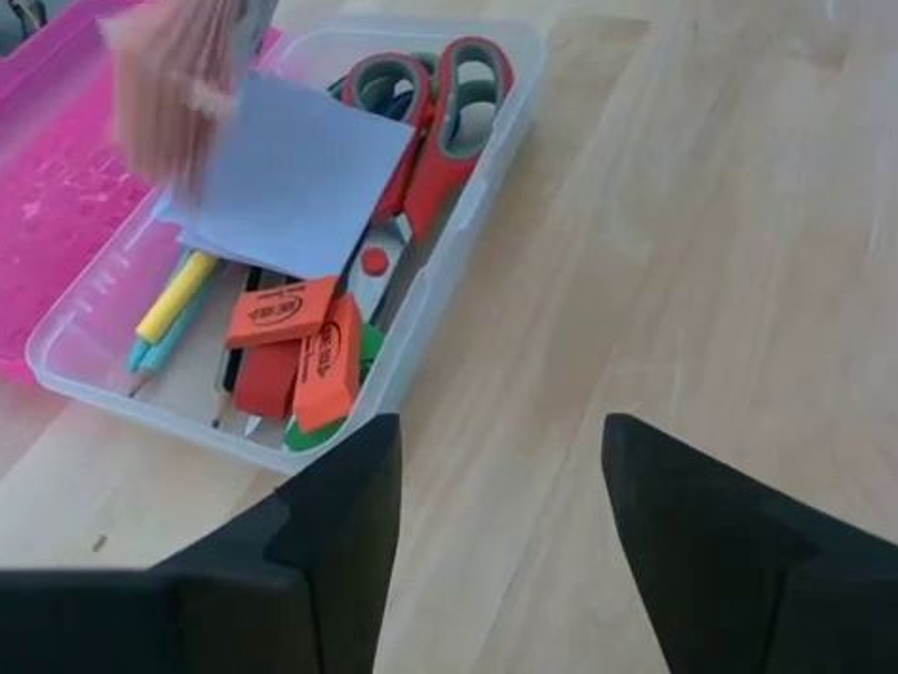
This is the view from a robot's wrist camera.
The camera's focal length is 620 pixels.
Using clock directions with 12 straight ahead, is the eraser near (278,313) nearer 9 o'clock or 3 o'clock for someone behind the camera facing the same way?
9 o'clock.

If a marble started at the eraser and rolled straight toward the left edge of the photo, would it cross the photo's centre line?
No.

